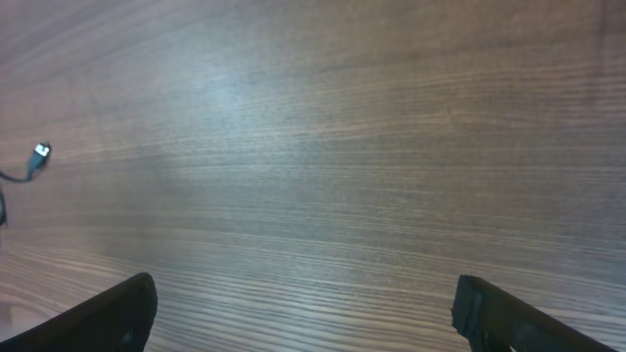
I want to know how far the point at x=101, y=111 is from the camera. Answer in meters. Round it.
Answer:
about 0.35 m
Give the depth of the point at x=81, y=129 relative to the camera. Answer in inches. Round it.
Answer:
about 15 in
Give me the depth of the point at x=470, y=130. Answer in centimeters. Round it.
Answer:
about 21 cm
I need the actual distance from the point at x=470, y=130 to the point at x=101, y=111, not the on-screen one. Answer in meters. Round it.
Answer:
about 0.37 m
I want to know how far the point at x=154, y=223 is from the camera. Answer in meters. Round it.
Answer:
about 0.35 m
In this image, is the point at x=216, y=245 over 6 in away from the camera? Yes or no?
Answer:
yes
